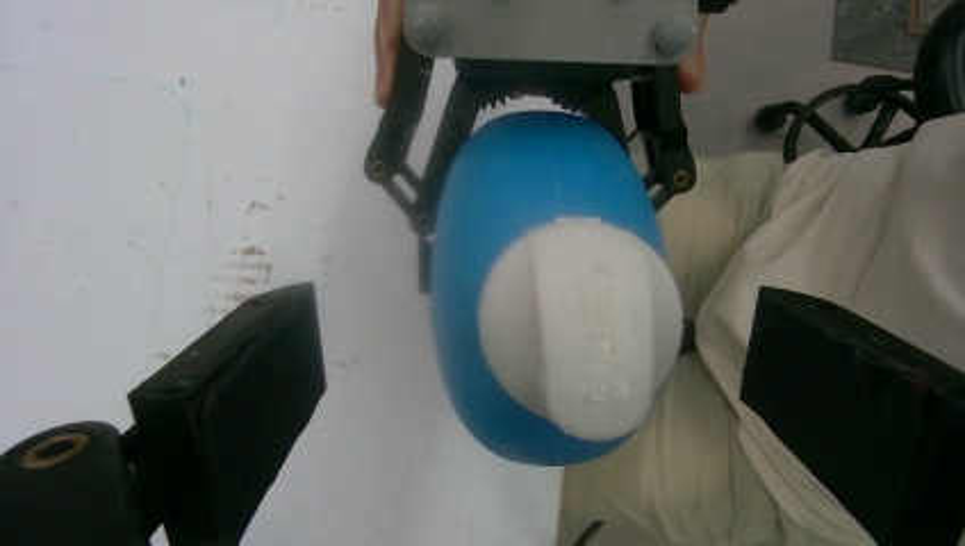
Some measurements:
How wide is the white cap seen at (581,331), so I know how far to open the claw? Approximately 3.0 centimeters.
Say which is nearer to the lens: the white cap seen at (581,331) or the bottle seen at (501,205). The white cap.
